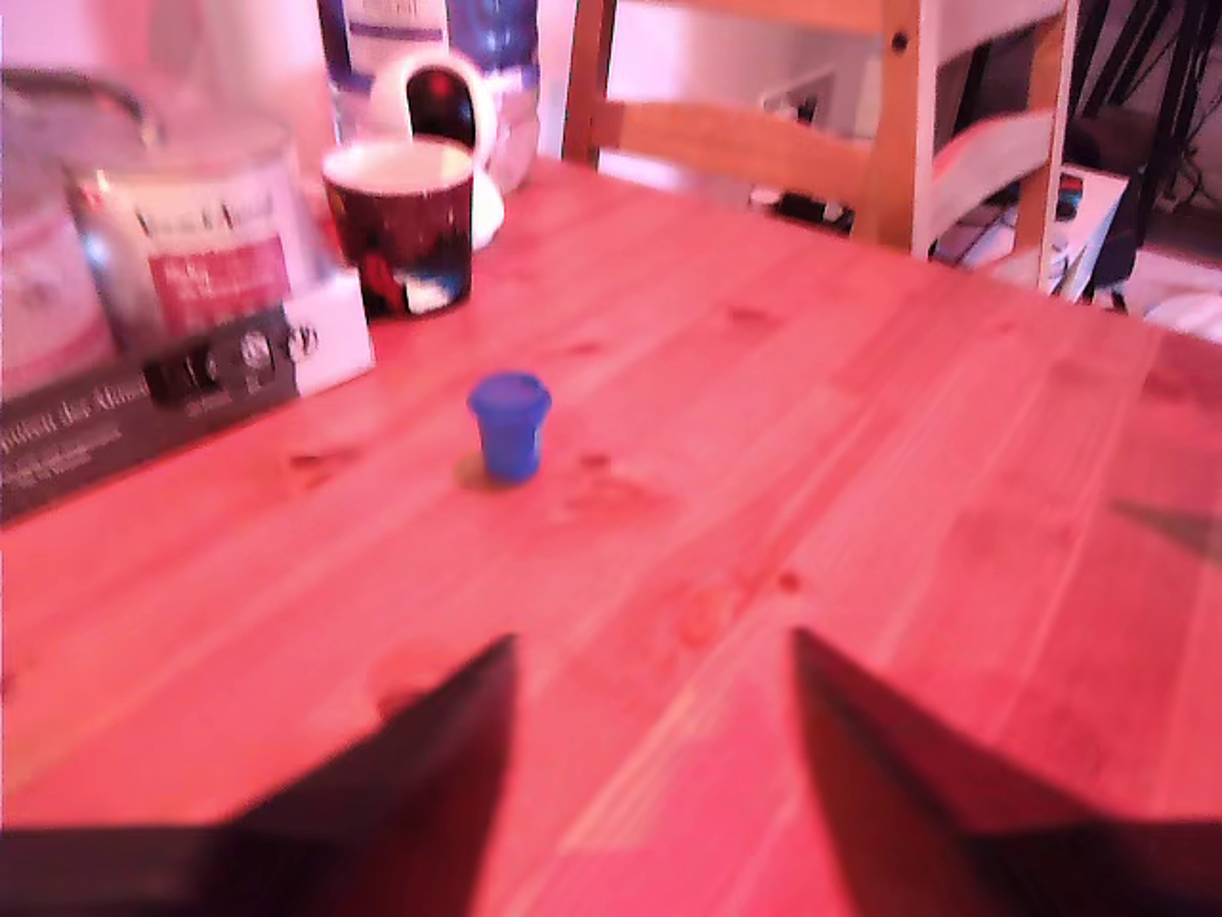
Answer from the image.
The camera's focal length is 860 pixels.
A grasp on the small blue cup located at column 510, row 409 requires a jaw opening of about 2.9 cm.
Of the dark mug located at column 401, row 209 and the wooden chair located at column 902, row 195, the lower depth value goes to the dark mug.
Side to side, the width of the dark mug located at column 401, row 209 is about 7.2 cm.
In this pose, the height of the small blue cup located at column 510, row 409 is 4.2 cm.
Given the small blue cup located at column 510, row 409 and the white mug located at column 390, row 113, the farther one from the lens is the white mug.
